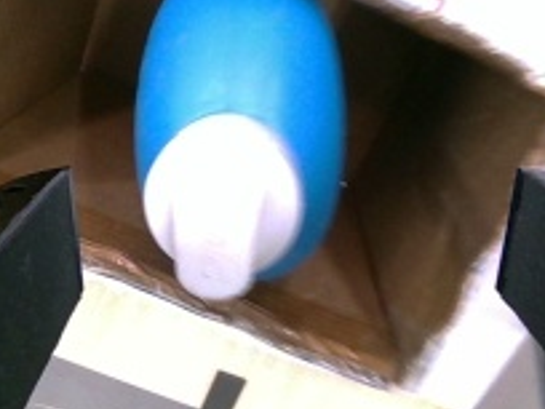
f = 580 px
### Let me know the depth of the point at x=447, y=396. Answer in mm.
379 millimeters

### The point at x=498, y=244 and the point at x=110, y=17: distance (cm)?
22.3 centimeters

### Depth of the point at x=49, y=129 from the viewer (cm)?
21.9 centimeters

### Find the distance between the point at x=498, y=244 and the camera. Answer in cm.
15.6 centimeters

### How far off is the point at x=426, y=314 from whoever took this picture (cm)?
17.8 centimeters

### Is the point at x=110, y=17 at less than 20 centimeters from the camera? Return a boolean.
False

